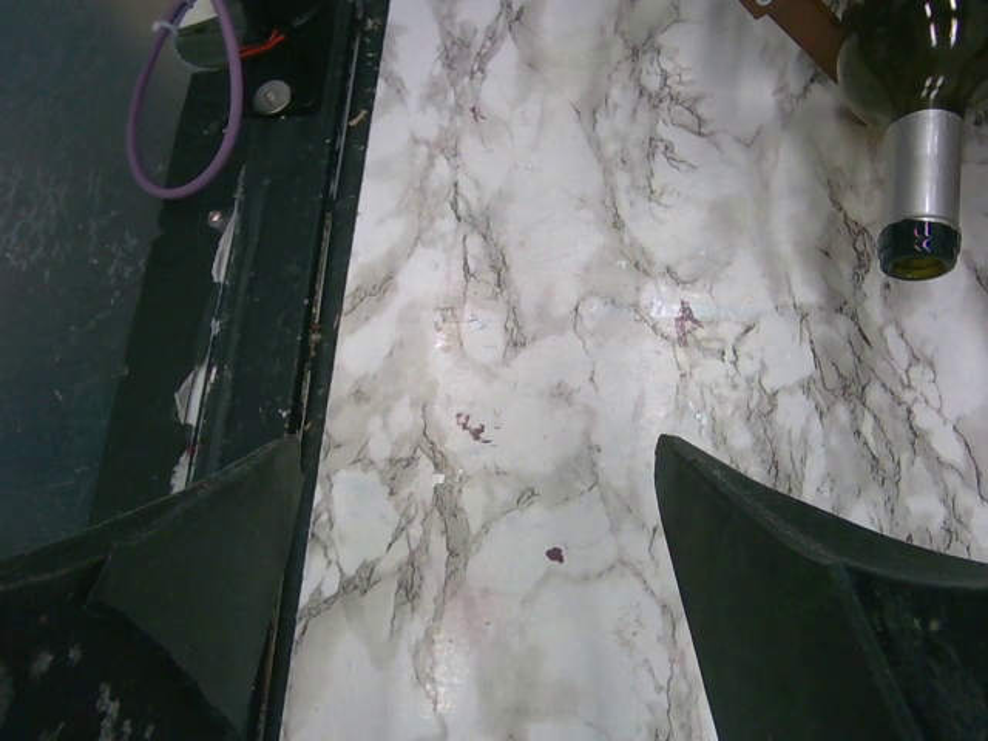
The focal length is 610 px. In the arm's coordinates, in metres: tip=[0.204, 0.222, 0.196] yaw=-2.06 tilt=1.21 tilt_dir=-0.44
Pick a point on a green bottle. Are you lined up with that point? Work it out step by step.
Green bottle: at (914, 54)
Spot straight below the gripper: (540, 524)
Gap right in the image ≈ 0.181 m
Gap up in the image ≈ 0.186 m
Image right, in the arm's axes = (cos(yaw), sin(yaw)) = (cos(-2.06), sin(-2.06)) = (-0.470, -0.883)
Image up, in the arm's axes = (-sin(yaw), cos(yaw)) = (0.883, -0.470)
Move = gap right * image right + gap up * image up = 0.181 * (-0.470, -0.883) + 0.186 * (0.883, -0.470) = (0.079, -0.247) m
Goal = tip + move = (0.204, 0.222) + (0.079, -0.247) = (0.283, -0.025) m
Distance to move = sqrt(0.079^2 + (-0.247)^2) = 0.259 m
Lined up (within 0.02 m)? 0.259 >= 0.02, so no
